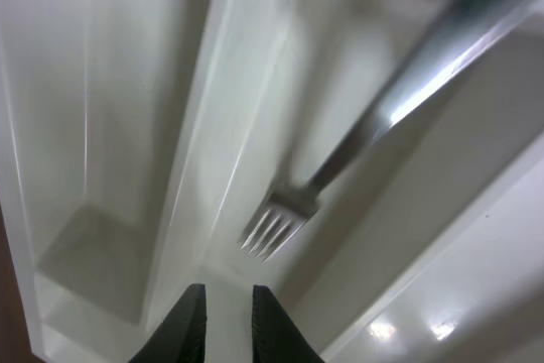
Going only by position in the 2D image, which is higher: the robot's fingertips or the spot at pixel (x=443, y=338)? the robot's fingertips
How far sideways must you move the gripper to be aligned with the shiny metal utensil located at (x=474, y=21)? 8.8 centimetres to the right
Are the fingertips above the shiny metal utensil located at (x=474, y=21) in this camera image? no
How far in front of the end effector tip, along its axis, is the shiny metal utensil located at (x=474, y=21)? 5.7 centimetres
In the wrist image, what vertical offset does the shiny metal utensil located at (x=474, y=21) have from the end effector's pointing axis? 7.5 centimetres up
